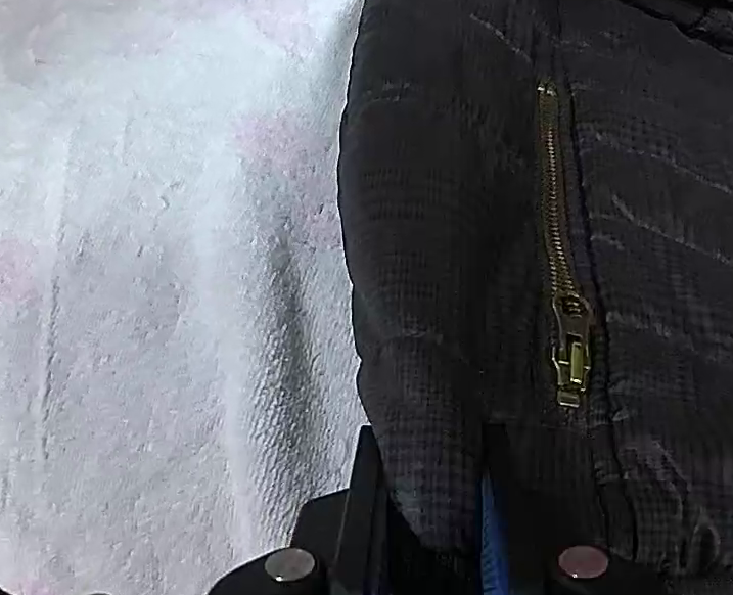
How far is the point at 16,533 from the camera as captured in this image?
14.8cm

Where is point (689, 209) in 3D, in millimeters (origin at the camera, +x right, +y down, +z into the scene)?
(117, -32, 206)

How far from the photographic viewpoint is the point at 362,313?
0.512 feet

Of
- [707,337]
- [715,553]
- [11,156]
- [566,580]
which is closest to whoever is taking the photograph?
[566,580]

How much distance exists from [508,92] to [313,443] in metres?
0.142

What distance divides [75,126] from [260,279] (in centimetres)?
11.1

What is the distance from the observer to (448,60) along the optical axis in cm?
21.4

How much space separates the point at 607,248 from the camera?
19.0 centimetres

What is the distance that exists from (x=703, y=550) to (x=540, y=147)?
141 mm

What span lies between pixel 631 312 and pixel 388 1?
6.18 inches

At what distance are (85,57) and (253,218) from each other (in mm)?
130

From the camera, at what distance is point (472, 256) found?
0.552 ft

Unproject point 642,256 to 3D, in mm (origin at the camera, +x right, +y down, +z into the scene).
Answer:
(90, -13, 191)

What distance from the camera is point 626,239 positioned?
194 mm

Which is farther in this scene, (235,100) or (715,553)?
(235,100)

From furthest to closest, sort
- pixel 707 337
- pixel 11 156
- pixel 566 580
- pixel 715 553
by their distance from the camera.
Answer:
pixel 11 156 → pixel 707 337 → pixel 715 553 → pixel 566 580

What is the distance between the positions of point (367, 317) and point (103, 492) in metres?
0.088

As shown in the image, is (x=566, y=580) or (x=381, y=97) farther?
(x=381, y=97)

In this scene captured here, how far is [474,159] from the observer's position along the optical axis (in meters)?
0.188

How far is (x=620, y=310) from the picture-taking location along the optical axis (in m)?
0.177

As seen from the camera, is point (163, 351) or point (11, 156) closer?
point (163, 351)

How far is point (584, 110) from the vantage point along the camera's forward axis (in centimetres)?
22.4

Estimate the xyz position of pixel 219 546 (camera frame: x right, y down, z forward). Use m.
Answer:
(-0.039, 0.065, 0.153)
